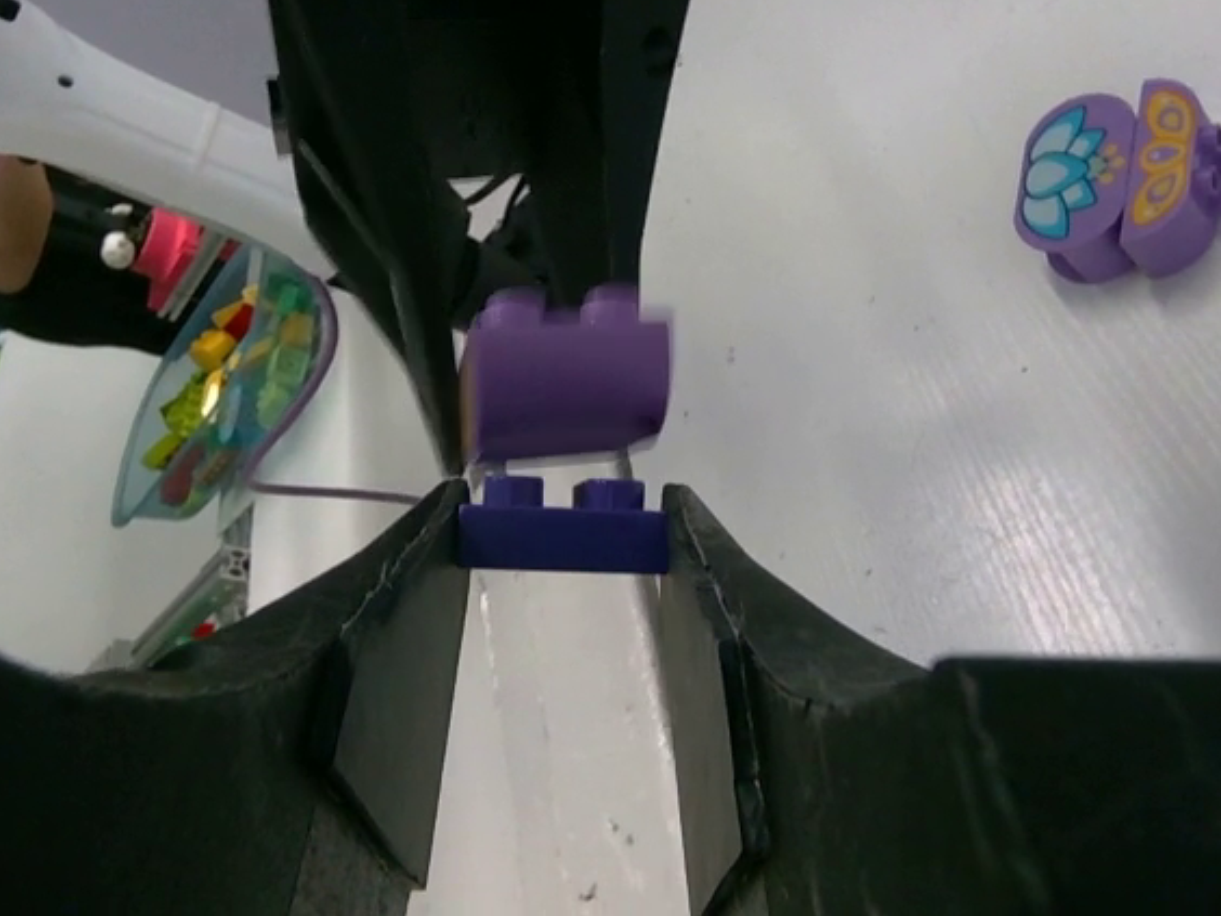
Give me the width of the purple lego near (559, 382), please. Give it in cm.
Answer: Somewhere near 2.3 centimeters.
